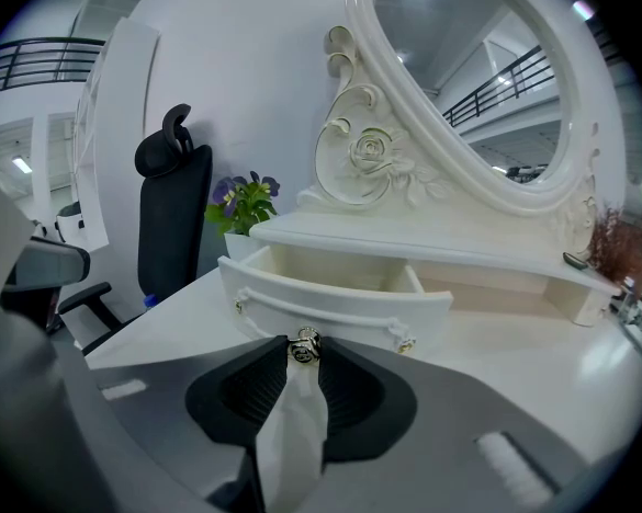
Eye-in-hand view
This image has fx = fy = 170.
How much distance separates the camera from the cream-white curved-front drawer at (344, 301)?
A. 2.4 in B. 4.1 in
B
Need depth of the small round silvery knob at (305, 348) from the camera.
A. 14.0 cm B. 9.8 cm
B
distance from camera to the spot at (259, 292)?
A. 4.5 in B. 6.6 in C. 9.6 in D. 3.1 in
A
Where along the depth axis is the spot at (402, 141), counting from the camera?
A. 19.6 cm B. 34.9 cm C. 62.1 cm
A
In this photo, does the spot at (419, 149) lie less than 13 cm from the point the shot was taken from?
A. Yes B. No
B
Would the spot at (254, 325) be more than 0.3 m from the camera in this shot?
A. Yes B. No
B
